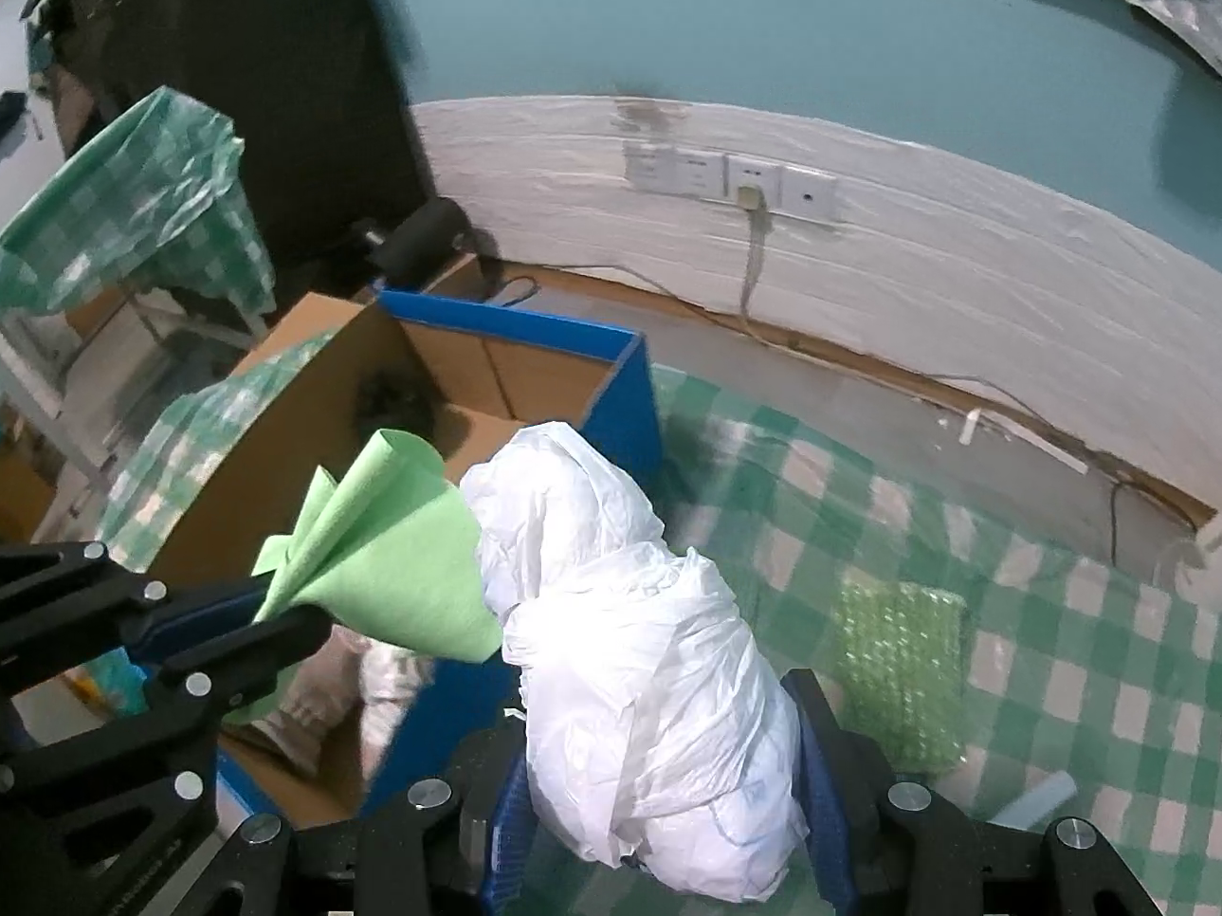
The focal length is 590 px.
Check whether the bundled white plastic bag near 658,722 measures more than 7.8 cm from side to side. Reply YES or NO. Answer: NO
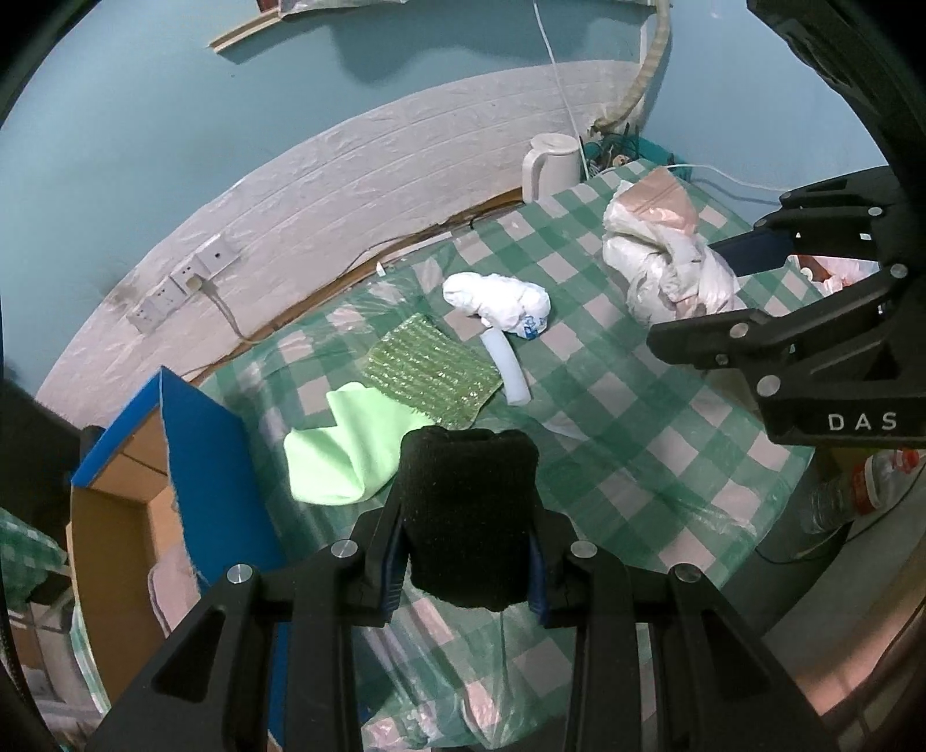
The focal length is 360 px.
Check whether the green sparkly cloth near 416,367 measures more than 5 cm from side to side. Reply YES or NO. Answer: YES
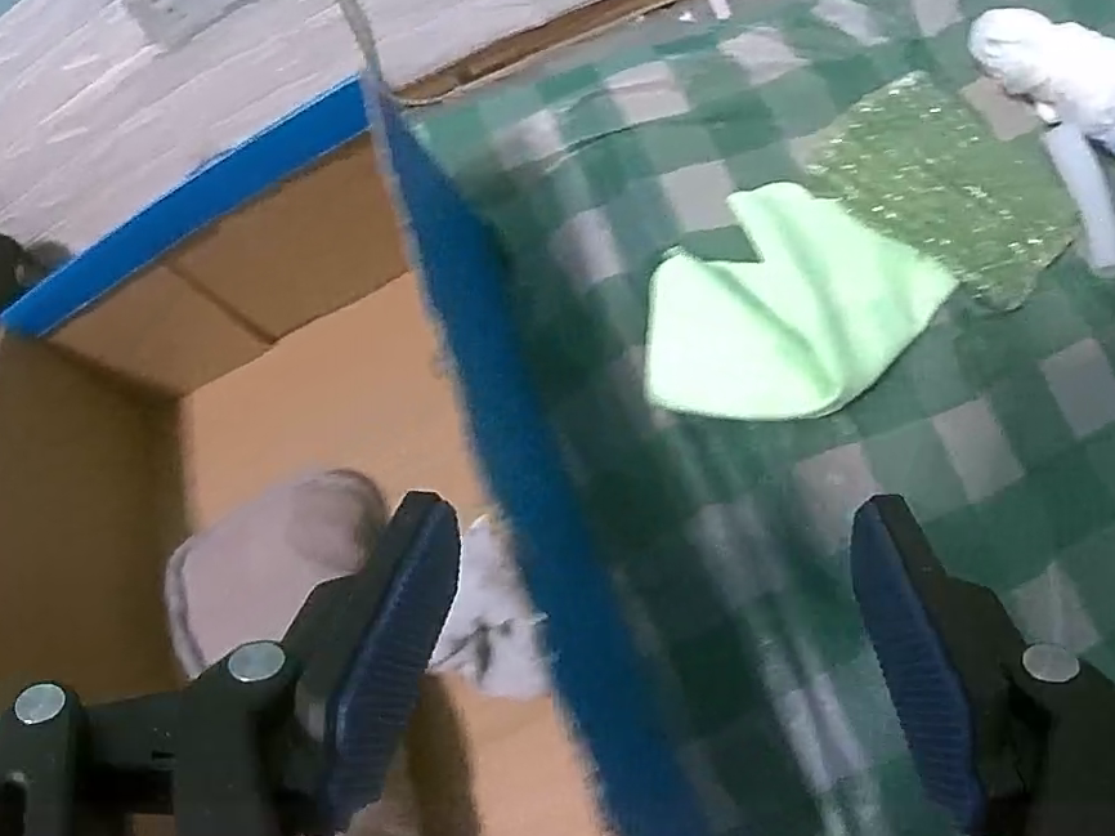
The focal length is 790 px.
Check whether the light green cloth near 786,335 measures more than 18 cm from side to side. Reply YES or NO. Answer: NO
